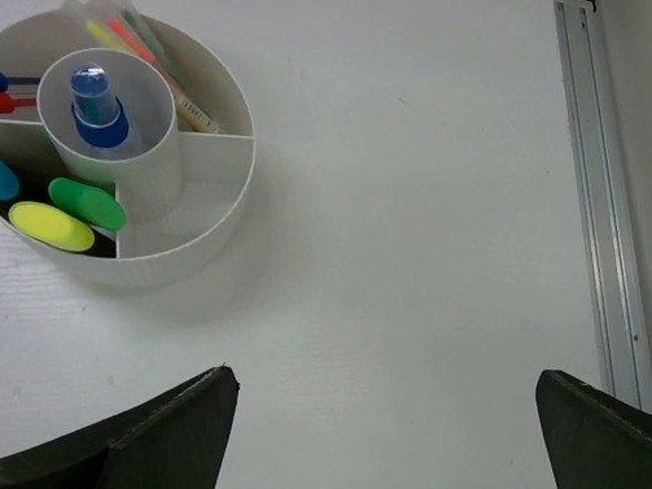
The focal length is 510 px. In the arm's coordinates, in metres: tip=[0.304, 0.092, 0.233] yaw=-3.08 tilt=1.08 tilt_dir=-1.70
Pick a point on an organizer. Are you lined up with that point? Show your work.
Organizer: pixel (170, 236)
Going straight down, the gripper lands at: (281, 397)
Gap right in the image ≈ -0.081 m
Gap up in the image ≈ 0.106 m
Image right, in the arm's axes = (cos(yaw), sin(yaw)) = (cos(-3.08), sin(-3.08)) = (-0.998, -0.062)
Image up, in the arm's axes = (-sin(yaw), cos(yaw)) = (0.062, -0.998)
Move = gap right × image right + gap up × image up = -0.081 × (-0.998, -0.062) + 0.106 × (0.062, -0.998) = (0.087, -0.101) m
Target = tip + move = (0.304, 0.092) + (0.087, -0.101) = (0.391, -0.009) m
Distance to move = √(0.087² + (-0.101)²) = 0.133 m
Lined up (within 0.02 m)? 0.133 ≥ 0.02, so no
